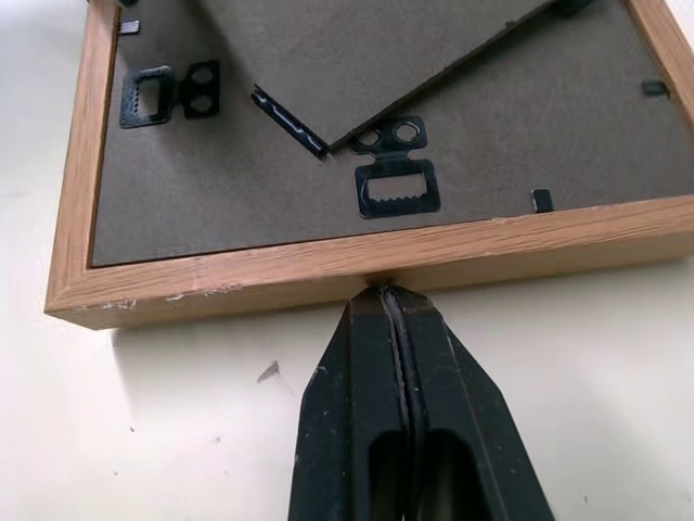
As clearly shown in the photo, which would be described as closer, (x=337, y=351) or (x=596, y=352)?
(x=337, y=351)

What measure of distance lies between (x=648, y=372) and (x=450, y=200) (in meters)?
0.066

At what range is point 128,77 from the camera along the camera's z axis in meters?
0.121

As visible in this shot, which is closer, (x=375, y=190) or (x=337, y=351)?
(x=337, y=351)

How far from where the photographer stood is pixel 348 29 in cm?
11.8

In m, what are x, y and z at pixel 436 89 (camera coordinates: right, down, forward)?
(0.026, -0.046, 0.115)

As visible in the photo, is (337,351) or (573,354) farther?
(573,354)

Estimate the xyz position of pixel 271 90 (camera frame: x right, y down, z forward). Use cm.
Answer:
(-1.8, -4.5, 11.4)

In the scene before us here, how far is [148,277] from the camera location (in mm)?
94

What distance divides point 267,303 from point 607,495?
89 millimetres

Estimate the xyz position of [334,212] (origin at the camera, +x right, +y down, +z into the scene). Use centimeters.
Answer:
(-0.1, -1.1, 10.0)

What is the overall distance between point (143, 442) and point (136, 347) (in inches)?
0.95

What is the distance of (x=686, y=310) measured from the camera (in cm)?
11.2

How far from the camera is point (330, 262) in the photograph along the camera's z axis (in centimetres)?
9.3

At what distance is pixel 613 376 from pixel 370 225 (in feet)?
0.235

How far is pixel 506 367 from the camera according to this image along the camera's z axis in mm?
108

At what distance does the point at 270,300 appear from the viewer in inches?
4.01

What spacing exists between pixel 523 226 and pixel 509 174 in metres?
0.015

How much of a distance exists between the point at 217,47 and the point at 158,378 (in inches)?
3.66

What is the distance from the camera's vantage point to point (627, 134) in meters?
0.107

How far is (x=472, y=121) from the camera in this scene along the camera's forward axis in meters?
0.111
